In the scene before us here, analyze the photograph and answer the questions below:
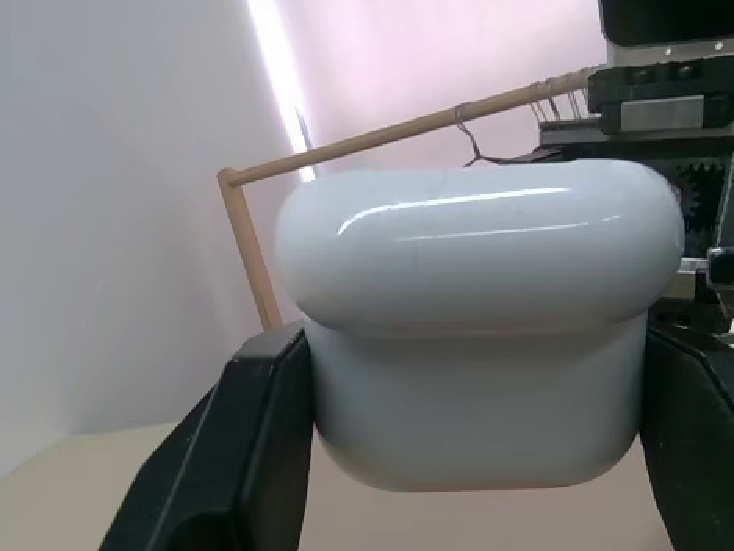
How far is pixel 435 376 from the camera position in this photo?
8.6 cm

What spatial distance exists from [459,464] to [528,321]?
26mm

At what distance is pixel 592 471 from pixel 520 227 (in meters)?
0.039

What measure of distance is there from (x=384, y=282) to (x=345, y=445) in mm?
30

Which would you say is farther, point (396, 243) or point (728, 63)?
point (728, 63)

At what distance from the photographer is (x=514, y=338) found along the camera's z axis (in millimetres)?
83

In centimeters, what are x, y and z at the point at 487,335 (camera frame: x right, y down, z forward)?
(1.6, 0.8, 8.2)

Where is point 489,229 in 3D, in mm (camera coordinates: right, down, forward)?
(15, -6, 74)

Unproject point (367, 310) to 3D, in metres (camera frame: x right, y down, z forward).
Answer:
(0.000, 0.005, 0.078)

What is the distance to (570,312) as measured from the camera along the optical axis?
75 millimetres

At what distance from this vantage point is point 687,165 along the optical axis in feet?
0.464

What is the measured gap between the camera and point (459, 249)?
0.075 m

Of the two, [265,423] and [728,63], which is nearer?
[265,423]

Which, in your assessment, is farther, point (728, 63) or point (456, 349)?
point (728, 63)

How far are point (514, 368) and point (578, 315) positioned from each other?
0.044ft

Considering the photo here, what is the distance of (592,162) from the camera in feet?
0.259

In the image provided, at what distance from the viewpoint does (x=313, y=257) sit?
7.8 centimetres

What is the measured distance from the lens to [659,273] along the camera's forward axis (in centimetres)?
7.3

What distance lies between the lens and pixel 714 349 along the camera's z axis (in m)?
0.073

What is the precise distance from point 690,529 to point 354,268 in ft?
0.170

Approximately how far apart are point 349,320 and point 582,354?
1.25 inches
